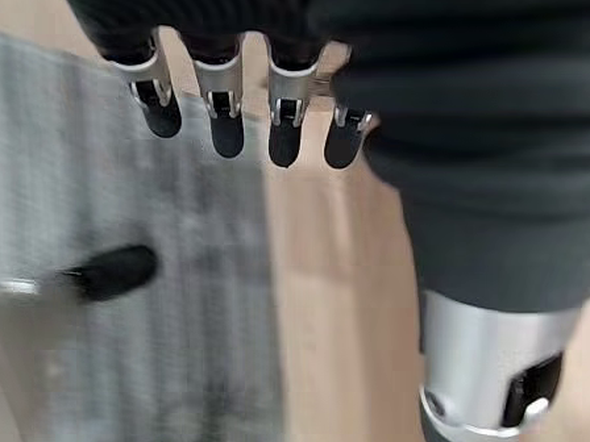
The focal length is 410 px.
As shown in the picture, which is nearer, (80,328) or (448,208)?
(448,208)

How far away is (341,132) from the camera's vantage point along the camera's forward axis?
162 mm

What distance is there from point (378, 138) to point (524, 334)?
0.04 m

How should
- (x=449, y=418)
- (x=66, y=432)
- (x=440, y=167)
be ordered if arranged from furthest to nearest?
(x=66, y=432) > (x=449, y=418) > (x=440, y=167)

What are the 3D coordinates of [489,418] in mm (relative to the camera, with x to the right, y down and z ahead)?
(40, 41, 87)

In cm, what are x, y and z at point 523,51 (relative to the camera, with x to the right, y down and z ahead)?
(2.7, -2.0, 5.6)

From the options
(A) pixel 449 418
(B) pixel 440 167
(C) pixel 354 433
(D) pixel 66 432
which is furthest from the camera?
(C) pixel 354 433

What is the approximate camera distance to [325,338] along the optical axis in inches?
24.36

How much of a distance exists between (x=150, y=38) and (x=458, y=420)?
0.12m

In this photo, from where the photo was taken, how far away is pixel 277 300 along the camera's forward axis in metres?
0.68

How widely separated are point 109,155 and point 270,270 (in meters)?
0.31

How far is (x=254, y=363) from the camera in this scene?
649 mm

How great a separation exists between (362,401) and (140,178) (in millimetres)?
489

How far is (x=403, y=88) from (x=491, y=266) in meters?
0.03

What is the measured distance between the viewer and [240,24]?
0.274 ft

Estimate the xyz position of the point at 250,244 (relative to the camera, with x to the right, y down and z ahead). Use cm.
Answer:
(-7.3, 3.8, 67.8)

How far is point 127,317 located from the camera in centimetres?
58.6

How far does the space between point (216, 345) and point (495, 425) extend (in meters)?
0.59

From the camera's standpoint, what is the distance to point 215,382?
0.62 metres

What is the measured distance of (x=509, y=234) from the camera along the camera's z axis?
0.222 feet

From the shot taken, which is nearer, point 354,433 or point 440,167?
point 440,167

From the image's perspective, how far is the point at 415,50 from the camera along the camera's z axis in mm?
63

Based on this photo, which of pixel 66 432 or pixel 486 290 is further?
pixel 66 432
